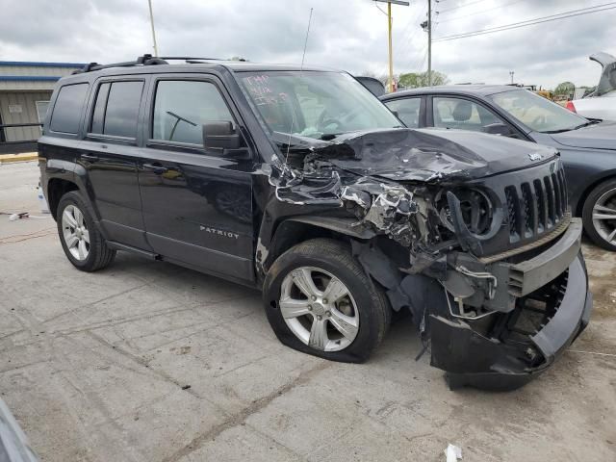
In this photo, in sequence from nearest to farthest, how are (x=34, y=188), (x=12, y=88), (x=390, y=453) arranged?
(x=390, y=453)
(x=34, y=188)
(x=12, y=88)

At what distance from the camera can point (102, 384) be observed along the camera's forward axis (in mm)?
3324

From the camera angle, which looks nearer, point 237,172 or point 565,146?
point 237,172

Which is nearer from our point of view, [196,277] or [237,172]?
[237,172]

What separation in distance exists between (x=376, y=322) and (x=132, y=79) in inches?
121

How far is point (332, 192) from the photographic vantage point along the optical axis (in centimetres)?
317

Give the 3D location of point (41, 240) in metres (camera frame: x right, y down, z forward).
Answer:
(-3.63, 0.12, 7.14)

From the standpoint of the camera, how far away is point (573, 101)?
353 inches

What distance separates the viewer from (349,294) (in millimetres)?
3244

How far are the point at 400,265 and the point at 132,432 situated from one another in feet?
5.77

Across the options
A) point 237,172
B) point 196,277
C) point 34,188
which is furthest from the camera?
point 34,188

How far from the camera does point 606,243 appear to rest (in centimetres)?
547

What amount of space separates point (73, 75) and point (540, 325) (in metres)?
5.10

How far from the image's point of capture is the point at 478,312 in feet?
9.82

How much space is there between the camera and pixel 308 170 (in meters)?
3.36

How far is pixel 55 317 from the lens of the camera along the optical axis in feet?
14.5

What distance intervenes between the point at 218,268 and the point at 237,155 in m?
0.92

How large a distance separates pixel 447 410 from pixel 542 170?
1609 mm

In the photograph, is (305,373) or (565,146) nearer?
(305,373)

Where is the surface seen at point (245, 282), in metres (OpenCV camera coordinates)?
(-0.47, 0.39, 3.96)

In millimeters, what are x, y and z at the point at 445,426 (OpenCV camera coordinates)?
(734, 1048, 2801)

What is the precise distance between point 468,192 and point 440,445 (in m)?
1.35

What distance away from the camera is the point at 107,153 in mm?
4734
